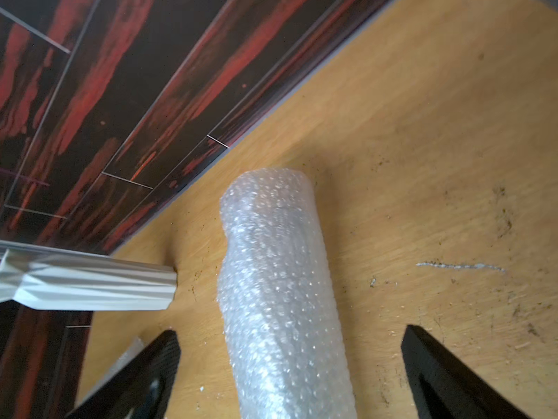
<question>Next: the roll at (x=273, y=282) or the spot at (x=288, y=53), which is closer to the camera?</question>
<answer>The roll at (x=273, y=282)</answer>
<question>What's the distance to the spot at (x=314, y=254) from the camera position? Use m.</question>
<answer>0.228 m</answer>
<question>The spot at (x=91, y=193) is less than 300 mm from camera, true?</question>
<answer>No</answer>
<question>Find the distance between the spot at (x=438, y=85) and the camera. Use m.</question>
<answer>0.260 m</answer>
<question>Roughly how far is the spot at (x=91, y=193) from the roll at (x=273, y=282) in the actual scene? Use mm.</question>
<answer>604 mm</answer>
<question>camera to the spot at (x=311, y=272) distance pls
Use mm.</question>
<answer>217 mm</answer>
